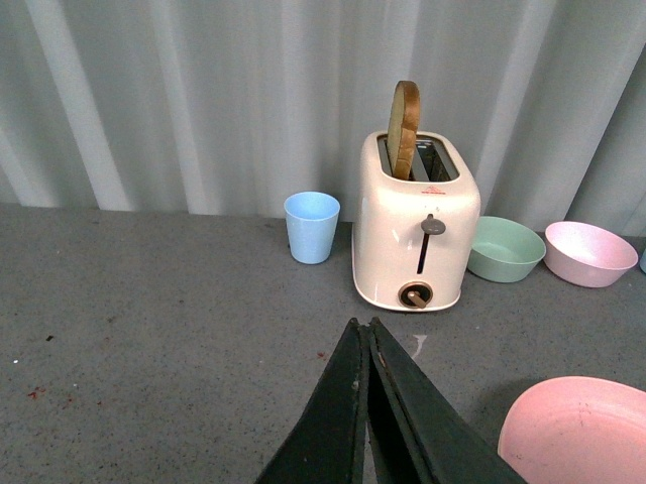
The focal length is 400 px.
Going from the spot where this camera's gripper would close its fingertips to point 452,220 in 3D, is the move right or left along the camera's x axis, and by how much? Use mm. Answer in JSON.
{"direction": "right", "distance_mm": 128}

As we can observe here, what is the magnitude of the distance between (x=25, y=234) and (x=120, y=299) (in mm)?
251

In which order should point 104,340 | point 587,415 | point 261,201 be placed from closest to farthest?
point 587,415 → point 104,340 → point 261,201

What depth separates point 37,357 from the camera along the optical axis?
0.43m

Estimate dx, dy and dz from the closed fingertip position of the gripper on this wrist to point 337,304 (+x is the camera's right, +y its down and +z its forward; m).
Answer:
(0.011, 0.052, 0.422)

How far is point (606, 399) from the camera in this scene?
1.271 ft

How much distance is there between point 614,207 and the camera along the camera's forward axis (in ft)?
2.12

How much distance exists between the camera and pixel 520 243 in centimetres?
61.9

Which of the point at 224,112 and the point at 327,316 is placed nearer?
the point at 327,316

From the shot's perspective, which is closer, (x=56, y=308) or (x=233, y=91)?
(x=56, y=308)

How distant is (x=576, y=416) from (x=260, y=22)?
578 millimetres

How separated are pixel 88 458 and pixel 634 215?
0.82 m

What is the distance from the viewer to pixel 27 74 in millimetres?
589

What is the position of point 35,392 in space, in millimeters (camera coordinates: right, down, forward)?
(-285, 144, 397)

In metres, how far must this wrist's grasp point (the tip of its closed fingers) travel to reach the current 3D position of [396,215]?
0.34

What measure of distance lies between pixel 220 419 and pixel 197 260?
0.27 metres

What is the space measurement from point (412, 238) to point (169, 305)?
311mm

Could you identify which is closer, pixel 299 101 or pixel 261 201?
pixel 299 101

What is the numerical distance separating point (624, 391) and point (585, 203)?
383mm

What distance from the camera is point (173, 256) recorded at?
0.59 metres

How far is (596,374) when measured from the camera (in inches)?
17.57

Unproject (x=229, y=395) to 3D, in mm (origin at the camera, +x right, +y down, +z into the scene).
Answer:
(-94, 149, 404)

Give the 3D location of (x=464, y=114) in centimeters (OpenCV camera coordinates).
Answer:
(21.4, -20.1, 60.4)

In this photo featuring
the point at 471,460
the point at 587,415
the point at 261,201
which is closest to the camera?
the point at 471,460

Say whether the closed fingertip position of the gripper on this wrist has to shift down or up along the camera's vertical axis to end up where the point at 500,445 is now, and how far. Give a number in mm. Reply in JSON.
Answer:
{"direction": "down", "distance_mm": 143}

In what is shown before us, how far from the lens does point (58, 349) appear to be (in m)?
0.44

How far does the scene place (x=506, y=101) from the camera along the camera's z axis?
56.8 centimetres
